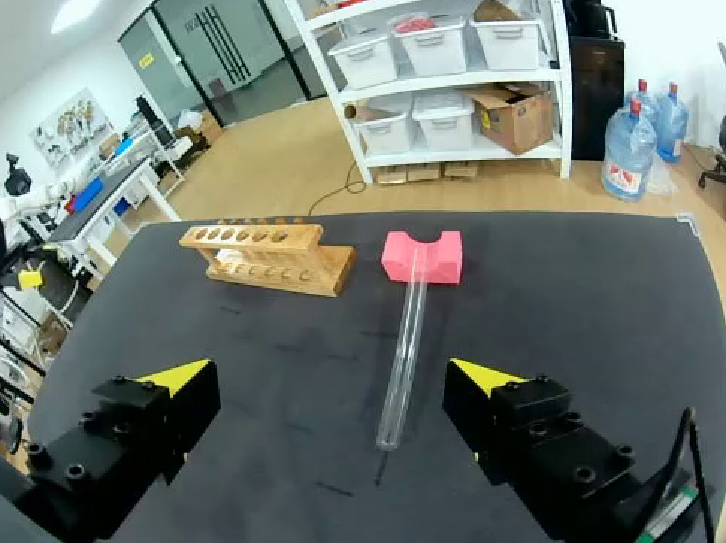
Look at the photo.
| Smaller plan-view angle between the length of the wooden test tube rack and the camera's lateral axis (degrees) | 15 |
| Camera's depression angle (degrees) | 47 |
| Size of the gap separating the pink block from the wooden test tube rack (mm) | 52 |
